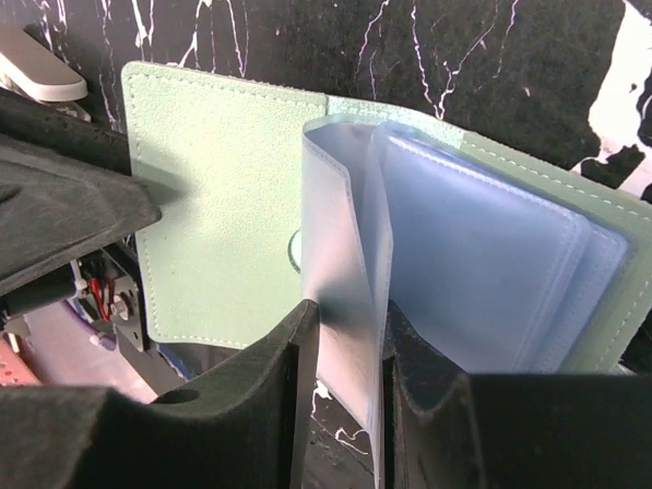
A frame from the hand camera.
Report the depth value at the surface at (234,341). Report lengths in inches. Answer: 7.7 in.
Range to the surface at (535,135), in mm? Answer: Estimated at 113 mm.
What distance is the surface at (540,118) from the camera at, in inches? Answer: About 4.4 in from the camera.
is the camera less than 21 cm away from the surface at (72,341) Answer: No
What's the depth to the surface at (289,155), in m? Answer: Estimated at 0.150 m.
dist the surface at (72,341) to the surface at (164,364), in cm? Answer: 23.2 cm
